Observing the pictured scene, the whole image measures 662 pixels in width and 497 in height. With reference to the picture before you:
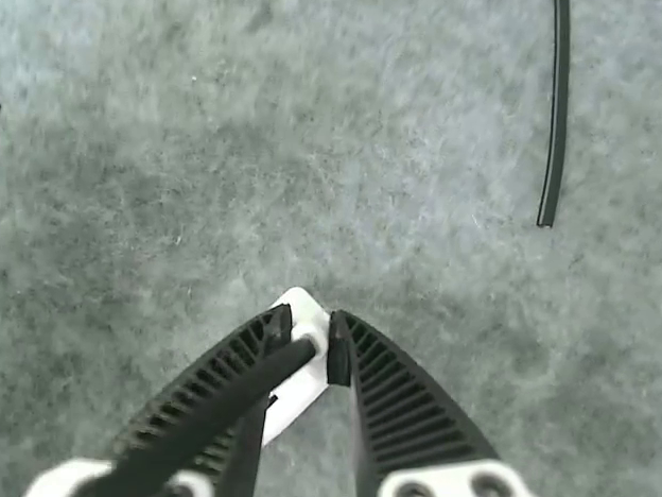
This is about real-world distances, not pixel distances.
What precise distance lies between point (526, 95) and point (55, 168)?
17.1cm

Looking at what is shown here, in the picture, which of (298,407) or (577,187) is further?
(577,187)

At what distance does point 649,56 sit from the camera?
0.180 m

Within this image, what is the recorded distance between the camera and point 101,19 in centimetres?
17.6

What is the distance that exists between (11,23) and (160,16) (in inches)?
2.19

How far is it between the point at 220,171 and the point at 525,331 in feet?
0.392

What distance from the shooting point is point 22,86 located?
0.567 feet

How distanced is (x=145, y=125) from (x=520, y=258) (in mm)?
140

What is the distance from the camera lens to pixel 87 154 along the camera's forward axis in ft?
0.559

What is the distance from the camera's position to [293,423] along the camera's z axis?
0.530 feet

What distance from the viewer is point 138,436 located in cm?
8.3

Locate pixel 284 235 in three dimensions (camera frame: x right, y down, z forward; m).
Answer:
(-0.016, -0.005, 0.168)

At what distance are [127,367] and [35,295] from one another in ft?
0.133

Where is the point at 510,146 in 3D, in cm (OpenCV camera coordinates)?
(6.5, -3.7, 17.4)

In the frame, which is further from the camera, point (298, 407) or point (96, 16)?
point (96, 16)

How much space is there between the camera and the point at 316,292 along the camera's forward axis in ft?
0.546

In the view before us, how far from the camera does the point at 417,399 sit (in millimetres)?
96

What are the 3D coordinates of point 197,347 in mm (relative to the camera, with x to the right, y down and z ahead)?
(-45, 34, 164)

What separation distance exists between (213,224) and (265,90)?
0.171 feet

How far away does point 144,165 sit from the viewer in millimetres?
170
